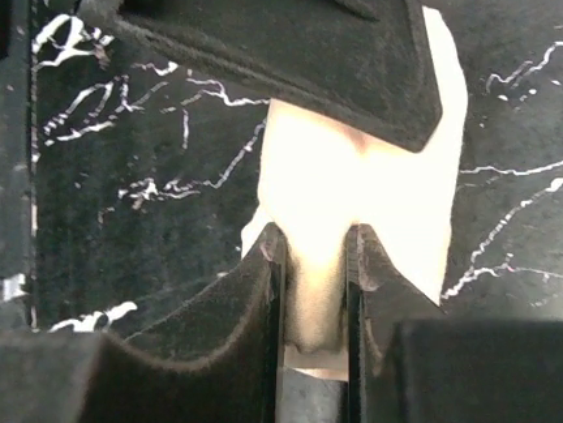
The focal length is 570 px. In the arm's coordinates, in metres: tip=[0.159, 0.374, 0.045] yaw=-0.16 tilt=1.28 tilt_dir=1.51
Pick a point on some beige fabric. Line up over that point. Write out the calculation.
Beige fabric: pixel (339, 182)
Going straight down, the gripper lands at: (320, 235)
Error right in the picture ≈ 0.011 m
Error up in the picture ≈ 0.010 m
Picture right, in the arm's axes = (cos(yaw), sin(yaw)) = (cos(-0.16), sin(-0.16)) = (0.987, -0.159)
Picture up, in the arm's axes = (-sin(yaw), cos(yaw)) = (0.159, 0.987)
Move = error right × picture right + error up × picture up = 0.011 × (0.987, -0.159) + 0.010 × (0.159, 0.987) = (0.012, 0.008) m
Goal = tip + move = (0.159, 0.374) + (0.012, 0.008) = (0.171, 0.382) m
Distance to move = √(0.012² + 0.008²) = 0.014 m
Lined up already (within 0.02 m)? 0.014 < 0.02, so yes
